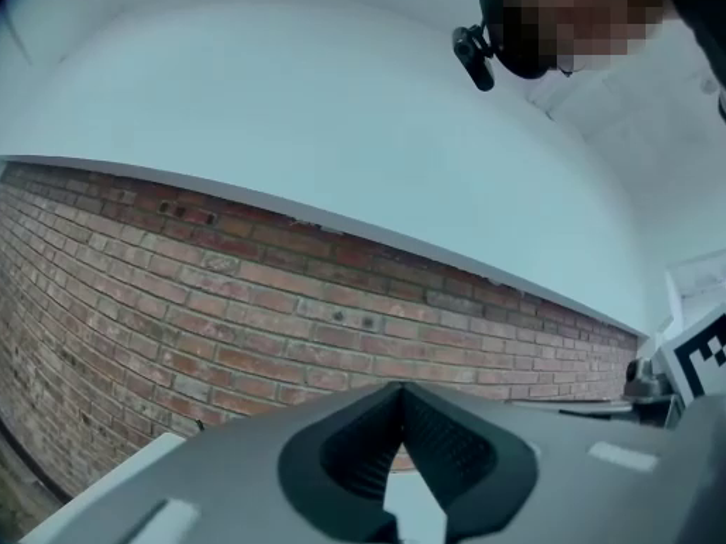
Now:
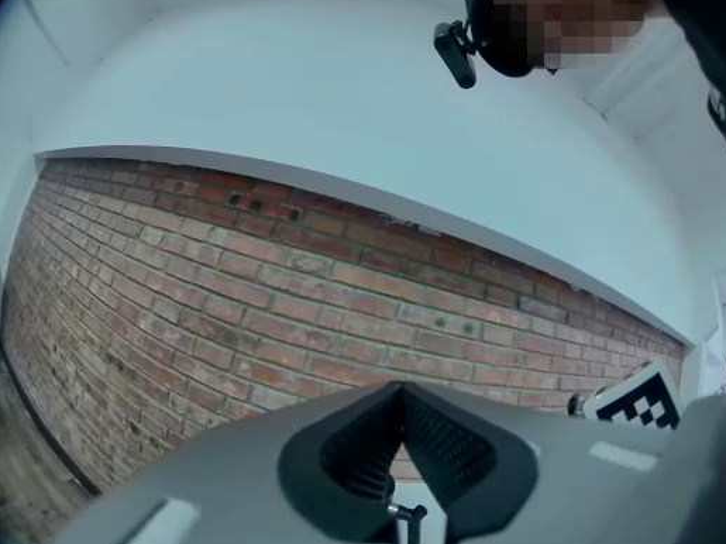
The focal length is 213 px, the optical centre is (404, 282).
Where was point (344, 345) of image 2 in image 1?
[248, 337]
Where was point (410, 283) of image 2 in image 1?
[309, 280]
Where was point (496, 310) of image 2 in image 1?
[400, 304]
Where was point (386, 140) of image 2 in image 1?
[283, 147]
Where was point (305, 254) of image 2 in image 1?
[216, 255]
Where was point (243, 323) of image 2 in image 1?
[166, 318]
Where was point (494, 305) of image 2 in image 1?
[397, 299]
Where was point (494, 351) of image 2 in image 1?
[397, 344]
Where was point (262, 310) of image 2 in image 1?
[181, 306]
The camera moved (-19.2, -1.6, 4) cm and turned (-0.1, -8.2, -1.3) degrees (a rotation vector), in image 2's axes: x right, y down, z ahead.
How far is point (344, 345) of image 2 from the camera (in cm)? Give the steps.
Same point in image 1: (248, 337)
Lens distortion: too large to triangulate
Estimated depth: about 48.0 cm
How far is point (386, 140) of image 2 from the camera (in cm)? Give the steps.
Same point in image 1: (283, 147)
Lens distortion: too large to triangulate
Estimated depth: about 44.7 cm
